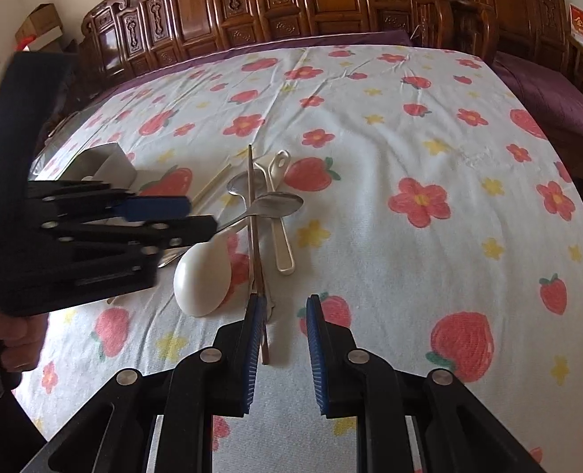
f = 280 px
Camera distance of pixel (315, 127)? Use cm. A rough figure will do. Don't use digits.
Thirty-one centimetres.
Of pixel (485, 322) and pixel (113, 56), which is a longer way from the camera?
Pixel (113, 56).
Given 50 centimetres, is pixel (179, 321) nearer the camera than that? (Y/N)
Y.
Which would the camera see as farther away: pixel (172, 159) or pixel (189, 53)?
Pixel (189, 53).
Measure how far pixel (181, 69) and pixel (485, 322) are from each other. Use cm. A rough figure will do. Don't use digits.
One hundred thirty-seven centimetres.
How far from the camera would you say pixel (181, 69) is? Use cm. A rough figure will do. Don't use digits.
One hundred three centimetres.
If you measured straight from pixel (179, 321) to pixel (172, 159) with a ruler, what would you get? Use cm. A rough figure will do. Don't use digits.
Twenty-three centimetres.
